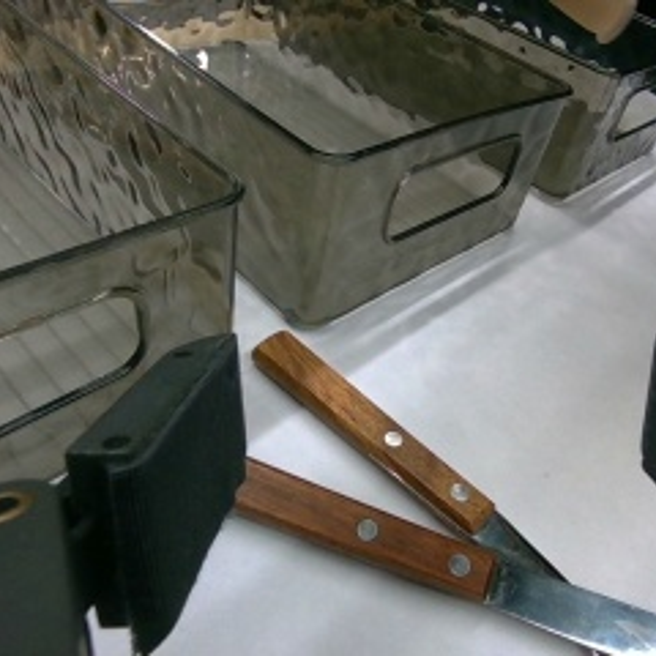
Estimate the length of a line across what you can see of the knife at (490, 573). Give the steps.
Actual span ≈ 1.4 cm
Opposite edges: (479, 603), (497, 555)
Span in pixels = sqrt((497 - 479)^2 + (603 - 555)^2) = 51 px
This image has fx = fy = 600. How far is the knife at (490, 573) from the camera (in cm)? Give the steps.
Depth = focal length * actual span / span in pixels = 600 * 1.4 / 51 = 16.5 cm
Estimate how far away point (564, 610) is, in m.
0.163
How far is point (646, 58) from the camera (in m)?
0.414
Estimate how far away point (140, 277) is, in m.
0.147
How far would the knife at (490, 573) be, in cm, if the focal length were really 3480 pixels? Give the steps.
Depth = focal length * actual span / span in pixels = 3480 * 1.4 / 51 = 95.5 cm
